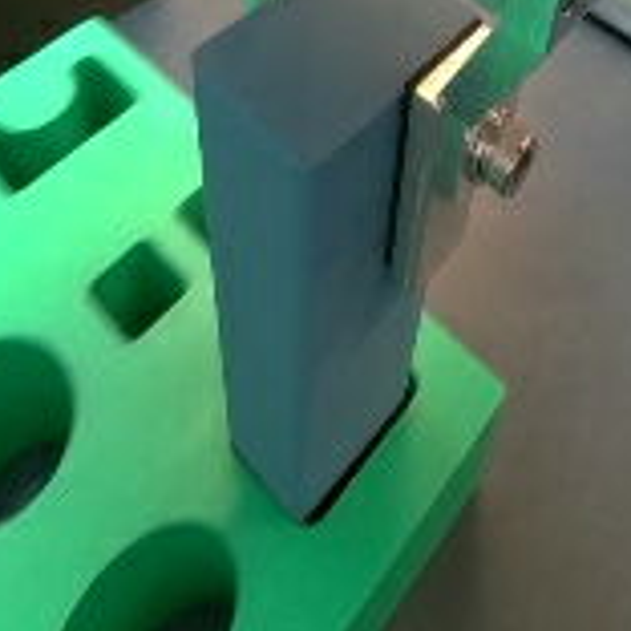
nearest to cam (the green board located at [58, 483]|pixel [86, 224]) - The green board located at [58, 483].
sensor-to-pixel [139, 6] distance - 15.4 in.
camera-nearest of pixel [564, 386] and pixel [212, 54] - Pixel [212, 54].
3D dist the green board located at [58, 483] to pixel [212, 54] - 4.5 in.
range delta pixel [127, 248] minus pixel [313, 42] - 4.3 in.
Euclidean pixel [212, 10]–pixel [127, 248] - 7.9 in.
